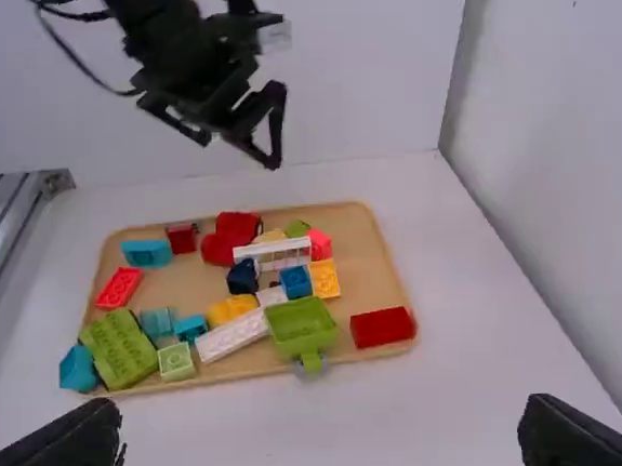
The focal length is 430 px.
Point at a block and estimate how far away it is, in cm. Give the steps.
Location: (391, 324)
Edge pixels: (352, 333), (412, 320)
Size in pixels = √((412 − 352)² + (333 − 320)²) = 61 px
True size ≈ 6.8 cm
Distance from the camera = focal length × true size ÷ size in pixels = 430 × 6.8 ÷ 61 = 47.9 cm
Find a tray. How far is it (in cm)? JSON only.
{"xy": [186, 285], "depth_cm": 53.7}
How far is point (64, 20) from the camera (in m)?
0.540
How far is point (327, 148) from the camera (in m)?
0.728
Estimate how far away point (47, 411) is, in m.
0.426
